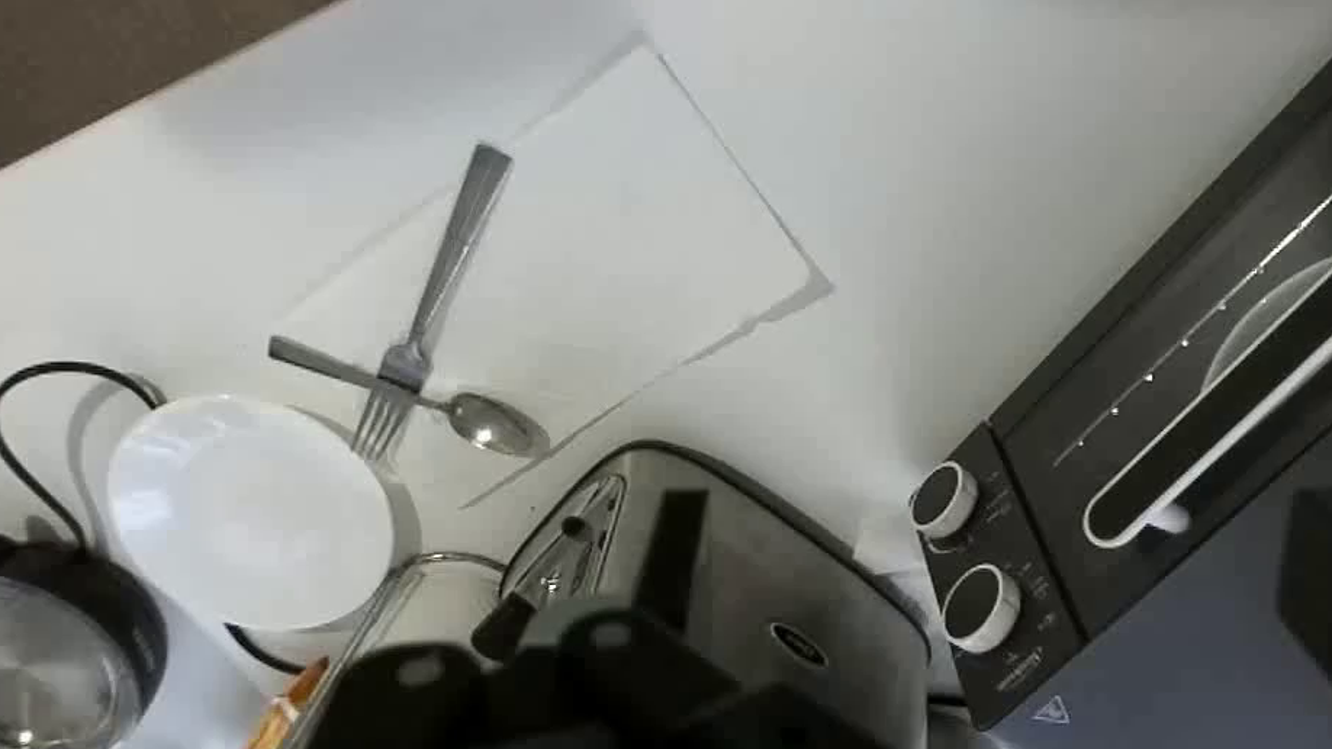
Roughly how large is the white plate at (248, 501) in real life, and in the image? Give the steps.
Physical size ≈ 17.6 cm
Edges: (108, 479), (391, 547)
Apparent size = √((391 − 108)² + (547 − 479)²) = 291 px
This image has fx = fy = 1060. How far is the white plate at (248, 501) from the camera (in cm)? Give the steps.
Distance = focal length × physical size ÷ apparent size = 1060 × 17.6 ÷ 291 = 64.1 cm
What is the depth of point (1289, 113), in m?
0.55
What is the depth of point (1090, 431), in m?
0.55
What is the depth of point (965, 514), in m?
0.59
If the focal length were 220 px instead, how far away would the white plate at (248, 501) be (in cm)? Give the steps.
Distance = focal length × physical size ÷ apparent size = 220 × 17.6 ÷ 291 = 13.3 cm
